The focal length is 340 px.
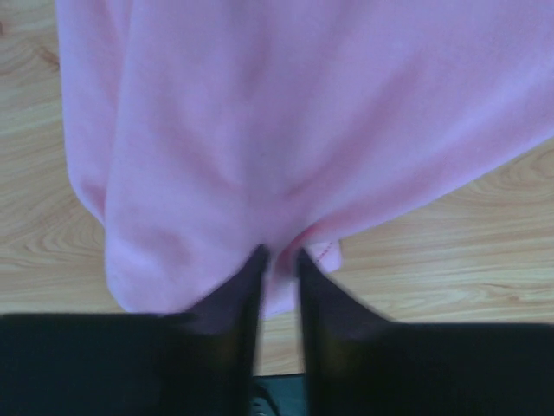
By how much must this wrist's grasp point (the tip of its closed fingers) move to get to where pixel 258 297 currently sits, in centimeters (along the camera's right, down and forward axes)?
(-0.6, 0.5, -5.1)

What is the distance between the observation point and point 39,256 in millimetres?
201

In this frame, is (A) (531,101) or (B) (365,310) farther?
(A) (531,101)

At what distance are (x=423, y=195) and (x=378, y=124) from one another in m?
0.036

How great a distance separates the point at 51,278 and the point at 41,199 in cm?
6.8

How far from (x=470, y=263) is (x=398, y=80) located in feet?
0.387

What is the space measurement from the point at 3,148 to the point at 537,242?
10.42 inches

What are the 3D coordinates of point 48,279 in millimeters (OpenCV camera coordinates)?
(-151, 44, 215)

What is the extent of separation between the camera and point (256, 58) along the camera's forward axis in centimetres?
11.7

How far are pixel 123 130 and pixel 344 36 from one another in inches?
3.60

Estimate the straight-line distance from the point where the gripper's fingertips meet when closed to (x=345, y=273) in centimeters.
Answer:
6.0

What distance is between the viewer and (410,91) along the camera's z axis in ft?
0.386

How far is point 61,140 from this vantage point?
0.495ft

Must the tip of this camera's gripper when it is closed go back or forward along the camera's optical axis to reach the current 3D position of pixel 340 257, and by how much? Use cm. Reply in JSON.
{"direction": "forward", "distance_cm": 3.4}

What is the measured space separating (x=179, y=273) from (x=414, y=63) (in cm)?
14.5

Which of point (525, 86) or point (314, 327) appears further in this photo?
point (525, 86)

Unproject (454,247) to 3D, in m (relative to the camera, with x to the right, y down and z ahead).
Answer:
(0.091, 0.019, 0.177)

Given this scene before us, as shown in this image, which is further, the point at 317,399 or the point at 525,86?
the point at 525,86

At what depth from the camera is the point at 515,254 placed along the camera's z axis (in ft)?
0.581

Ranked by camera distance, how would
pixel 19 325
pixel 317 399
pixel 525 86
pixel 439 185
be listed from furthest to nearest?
1. pixel 439 185
2. pixel 525 86
3. pixel 317 399
4. pixel 19 325

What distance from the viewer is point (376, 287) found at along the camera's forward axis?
20.0cm

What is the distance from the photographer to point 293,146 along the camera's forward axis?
134mm

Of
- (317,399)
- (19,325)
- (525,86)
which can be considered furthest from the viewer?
(525,86)

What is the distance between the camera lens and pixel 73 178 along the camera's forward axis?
6.19 inches

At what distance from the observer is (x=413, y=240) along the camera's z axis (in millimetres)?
175

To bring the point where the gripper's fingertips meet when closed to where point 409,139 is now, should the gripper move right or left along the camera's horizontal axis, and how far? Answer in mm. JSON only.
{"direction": "right", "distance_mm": 48}

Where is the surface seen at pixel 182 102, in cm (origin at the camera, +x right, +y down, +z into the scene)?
(-3.8, -4.1, 12.7)
